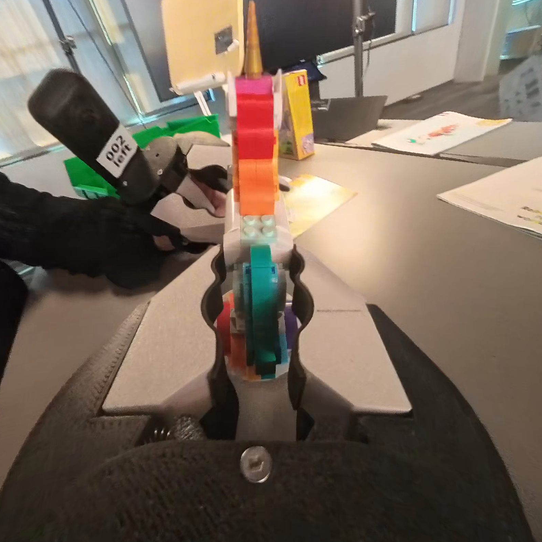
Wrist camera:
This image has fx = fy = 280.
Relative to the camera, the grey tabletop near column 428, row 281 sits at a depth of 228 mm.
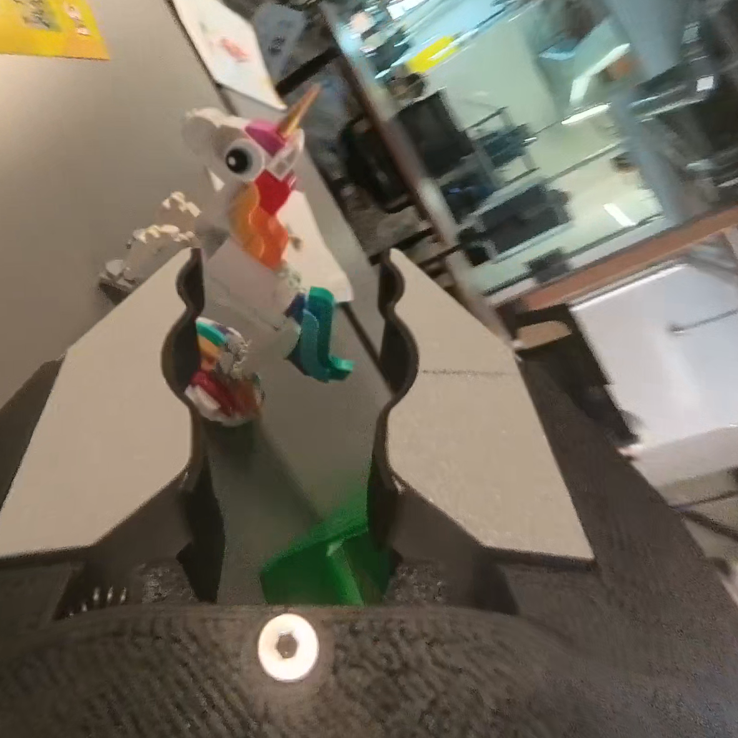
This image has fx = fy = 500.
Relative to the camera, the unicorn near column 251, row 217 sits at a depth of 201 mm.
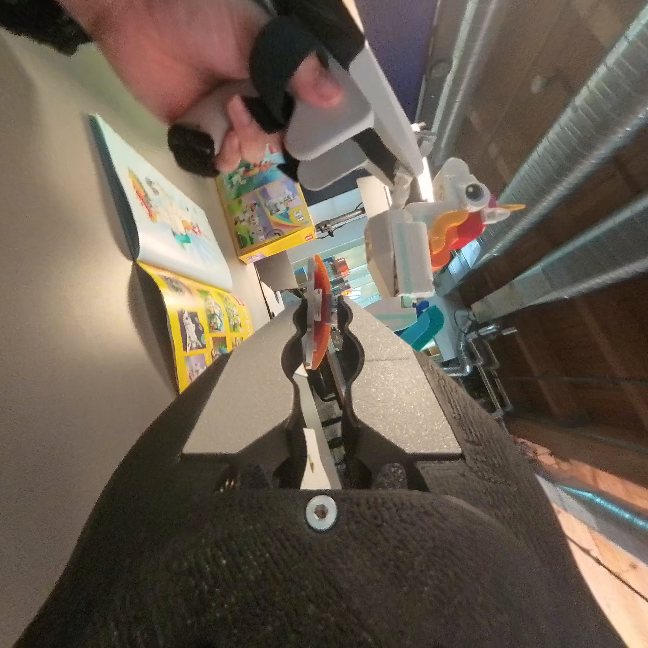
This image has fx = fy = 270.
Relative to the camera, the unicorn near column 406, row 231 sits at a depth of 152 mm.
